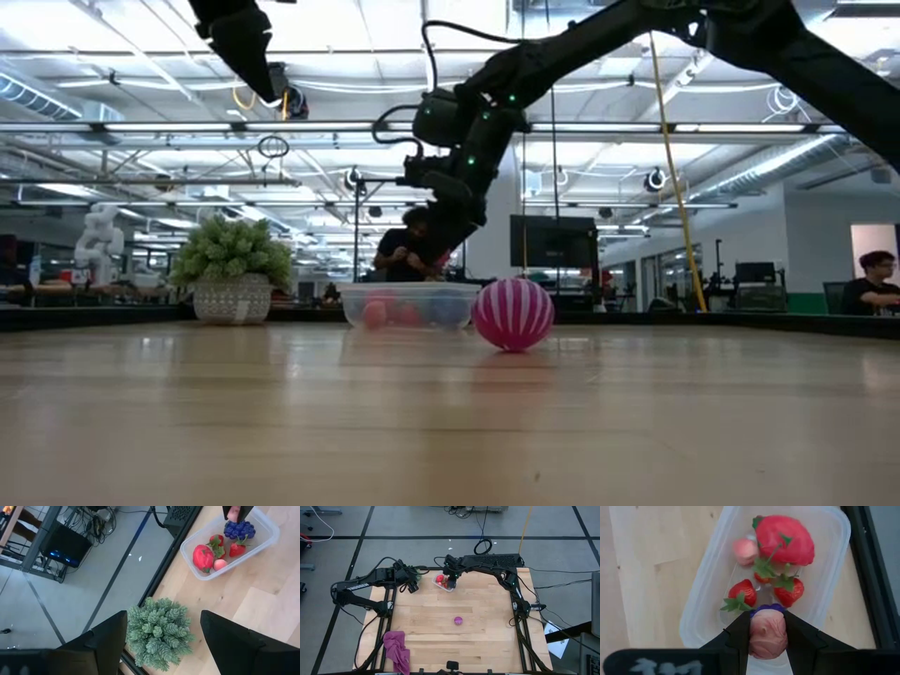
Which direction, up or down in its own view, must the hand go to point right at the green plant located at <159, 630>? down
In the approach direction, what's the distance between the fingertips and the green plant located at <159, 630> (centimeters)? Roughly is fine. roughly 13 cm
